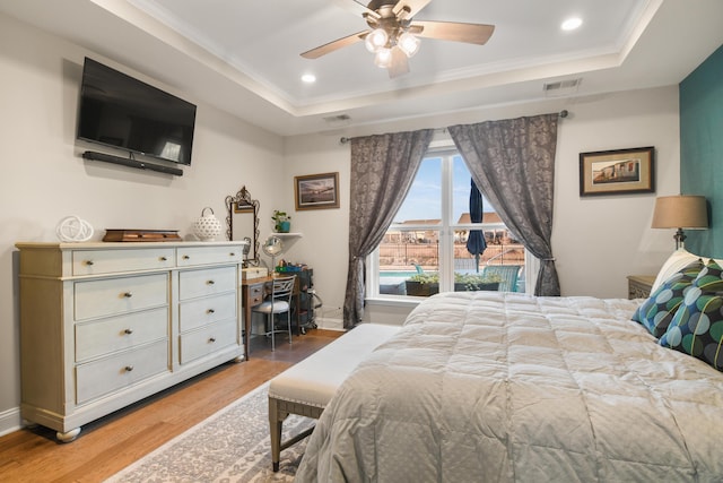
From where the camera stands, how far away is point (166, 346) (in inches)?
104

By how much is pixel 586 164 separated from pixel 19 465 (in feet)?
15.7

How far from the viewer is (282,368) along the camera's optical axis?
321 centimetres

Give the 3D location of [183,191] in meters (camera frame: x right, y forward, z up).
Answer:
(-1.73, 3.35, 0.48)

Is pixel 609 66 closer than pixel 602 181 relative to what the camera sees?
Yes

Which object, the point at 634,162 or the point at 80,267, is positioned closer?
the point at 80,267

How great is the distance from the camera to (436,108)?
3.78 metres

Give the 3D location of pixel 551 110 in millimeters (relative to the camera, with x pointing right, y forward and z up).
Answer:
(1956, 3541, 1346)

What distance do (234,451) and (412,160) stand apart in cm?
327

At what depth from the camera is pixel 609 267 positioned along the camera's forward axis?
3.42 m

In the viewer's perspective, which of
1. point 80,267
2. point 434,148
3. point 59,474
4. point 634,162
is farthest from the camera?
point 434,148

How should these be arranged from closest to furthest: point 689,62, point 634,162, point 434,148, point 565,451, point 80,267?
point 565,451 < point 80,267 < point 689,62 < point 634,162 < point 434,148

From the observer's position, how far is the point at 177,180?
3.30 meters

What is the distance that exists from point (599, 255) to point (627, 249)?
24 centimetres

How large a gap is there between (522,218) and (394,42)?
2.30 metres

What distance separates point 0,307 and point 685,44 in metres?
4.97

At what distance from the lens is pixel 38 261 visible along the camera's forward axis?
82.3 inches

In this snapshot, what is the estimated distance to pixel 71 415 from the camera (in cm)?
203

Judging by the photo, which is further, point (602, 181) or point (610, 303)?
point (602, 181)

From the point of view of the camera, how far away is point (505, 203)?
367cm

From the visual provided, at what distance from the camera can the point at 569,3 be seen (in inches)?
92.0

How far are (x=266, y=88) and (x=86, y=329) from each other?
262 cm

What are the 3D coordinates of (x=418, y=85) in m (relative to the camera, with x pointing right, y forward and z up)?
(0.57, 3.46, 1.57)
